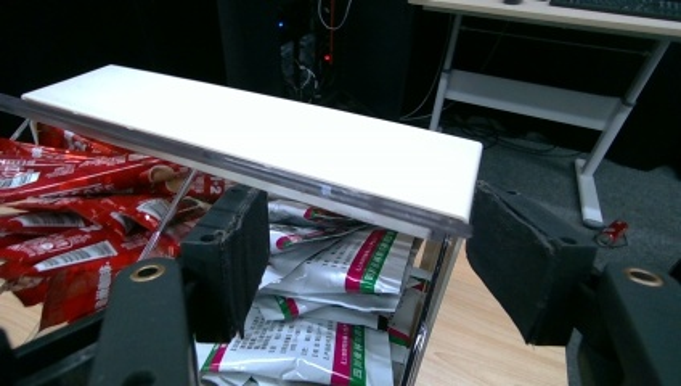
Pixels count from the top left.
- Judge whether the surface at (90, 129) lies more than 0.3 m away from the camera. Format: JSON
- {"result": false}
- When you look at this picture and think about how far things are from the camera, which would you say is nearer, the surface at (501, 237) or the surface at (649, 105)? Format: JSON
- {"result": "surface at (501, 237)"}
- The surface at (360, 336) — depth? I need it in metres. Format: JSON
- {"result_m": 0.159}
- How far into the scene is the surface at (317, 312), counting from the camera? I need it in metres. Format: JSON
- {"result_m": 0.167}
- Okay, how far behind the surface at (199, 150) does the surface at (659, 119) sit? I need it in metres. Format: JSON
- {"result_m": 1.435}
